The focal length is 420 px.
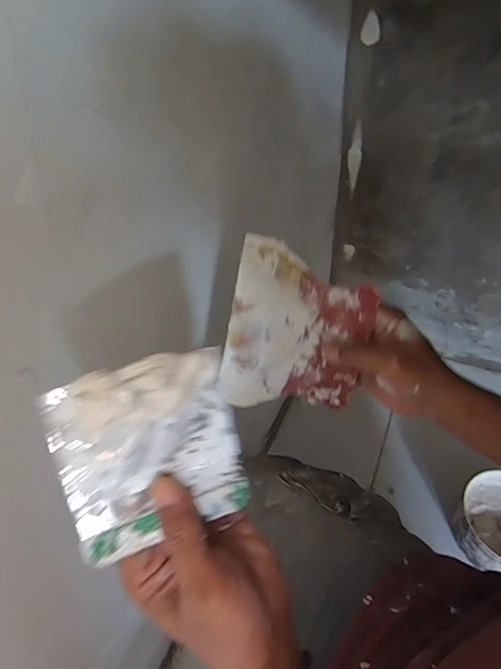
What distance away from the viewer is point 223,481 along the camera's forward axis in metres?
0.272

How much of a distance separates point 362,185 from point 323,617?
2.715 feet

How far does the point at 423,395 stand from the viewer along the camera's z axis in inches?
14.98

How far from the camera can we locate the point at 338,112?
80.8cm

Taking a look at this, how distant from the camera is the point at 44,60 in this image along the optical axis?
0.241 m

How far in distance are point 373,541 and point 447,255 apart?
0.688m

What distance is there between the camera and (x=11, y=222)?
0.814ft

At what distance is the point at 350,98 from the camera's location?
32.66 inches

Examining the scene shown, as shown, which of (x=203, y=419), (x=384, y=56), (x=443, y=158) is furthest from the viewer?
(x=443, y=158)

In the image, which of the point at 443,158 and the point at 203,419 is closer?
the point at 203,419

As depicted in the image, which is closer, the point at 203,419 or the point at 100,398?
the point at 100,398

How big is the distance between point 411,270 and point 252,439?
1.849ft

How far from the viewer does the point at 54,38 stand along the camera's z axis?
243 mm

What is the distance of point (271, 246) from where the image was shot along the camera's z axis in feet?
1.285

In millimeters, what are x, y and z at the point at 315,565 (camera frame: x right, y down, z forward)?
(86, 303, 554)

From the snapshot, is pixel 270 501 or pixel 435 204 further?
pixel 435 204

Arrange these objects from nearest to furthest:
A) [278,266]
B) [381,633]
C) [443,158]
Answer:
[278,266] → [381,633] → [443,158]

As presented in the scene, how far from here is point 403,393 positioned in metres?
0.383

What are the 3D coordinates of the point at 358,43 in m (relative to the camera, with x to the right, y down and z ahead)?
(0.198, -0.531, 0.772)

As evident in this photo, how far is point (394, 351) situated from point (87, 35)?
12.79 inches

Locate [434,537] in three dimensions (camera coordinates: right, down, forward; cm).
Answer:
(37.7, 41.5, 86.6)

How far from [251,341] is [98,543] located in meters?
0.230

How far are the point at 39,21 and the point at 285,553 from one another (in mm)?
607
